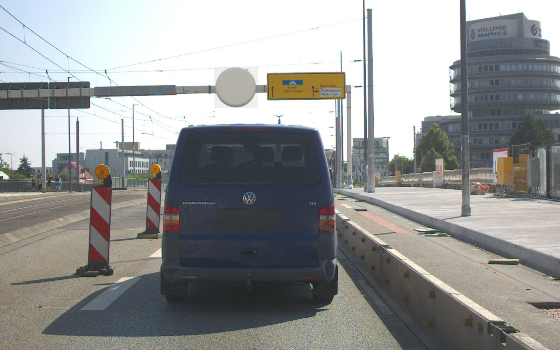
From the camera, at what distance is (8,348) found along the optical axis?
8.28 meters

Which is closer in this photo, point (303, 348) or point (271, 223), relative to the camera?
point (303, 348)

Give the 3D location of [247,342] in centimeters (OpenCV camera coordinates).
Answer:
(-27, 146, 858)

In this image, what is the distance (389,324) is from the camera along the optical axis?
9608mm

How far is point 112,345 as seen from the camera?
840 cm

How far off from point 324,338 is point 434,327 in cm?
116

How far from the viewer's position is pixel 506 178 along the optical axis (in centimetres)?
4605

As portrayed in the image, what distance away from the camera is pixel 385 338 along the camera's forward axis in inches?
349

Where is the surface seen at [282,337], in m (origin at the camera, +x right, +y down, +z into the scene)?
(0.04, 1.47, 8.93)

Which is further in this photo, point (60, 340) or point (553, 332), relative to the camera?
point (553, 332)

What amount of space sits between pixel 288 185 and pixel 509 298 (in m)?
3.36

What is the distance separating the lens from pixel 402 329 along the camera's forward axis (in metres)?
9.39

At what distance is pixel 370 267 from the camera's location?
48.3 feet

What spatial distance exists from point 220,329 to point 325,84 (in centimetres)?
6539

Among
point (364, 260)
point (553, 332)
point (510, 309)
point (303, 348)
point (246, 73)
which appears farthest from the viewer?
point (246, 73)

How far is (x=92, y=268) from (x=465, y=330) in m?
7.38

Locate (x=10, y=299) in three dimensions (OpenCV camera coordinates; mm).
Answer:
(-2996, 1419, 11180)

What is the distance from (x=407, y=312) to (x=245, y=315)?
1716 millimetres

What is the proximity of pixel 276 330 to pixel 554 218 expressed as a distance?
1541 centimetres

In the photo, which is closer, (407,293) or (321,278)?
(321,278)

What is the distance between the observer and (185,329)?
30.0 feet

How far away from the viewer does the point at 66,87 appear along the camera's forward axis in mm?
75235

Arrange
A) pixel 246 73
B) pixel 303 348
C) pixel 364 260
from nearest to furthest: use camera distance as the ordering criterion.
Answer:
pixel 303 348
pixel 364 260
pixel 246 73
